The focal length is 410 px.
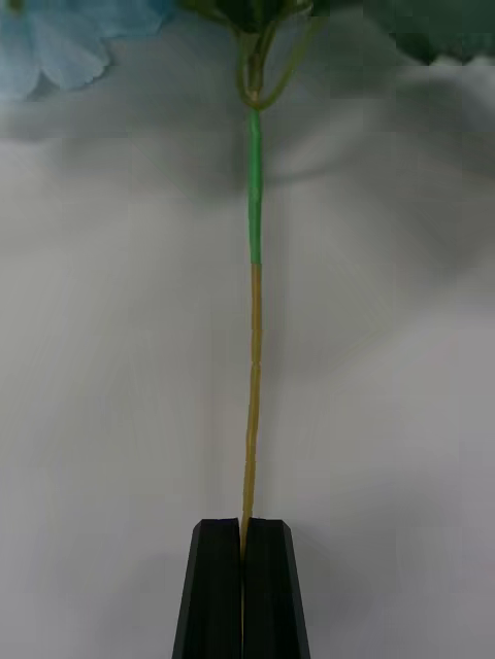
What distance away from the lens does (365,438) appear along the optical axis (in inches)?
5.16

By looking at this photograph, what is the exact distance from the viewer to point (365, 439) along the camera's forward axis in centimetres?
13.1

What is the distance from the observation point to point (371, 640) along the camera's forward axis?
11.6 centimetres

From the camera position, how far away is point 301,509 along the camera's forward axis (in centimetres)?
12.2

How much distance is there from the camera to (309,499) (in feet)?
0.402

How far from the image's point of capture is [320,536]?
12.1 centimetres

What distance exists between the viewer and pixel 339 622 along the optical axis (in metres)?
0.117

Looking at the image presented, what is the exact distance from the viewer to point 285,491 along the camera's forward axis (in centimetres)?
12.2
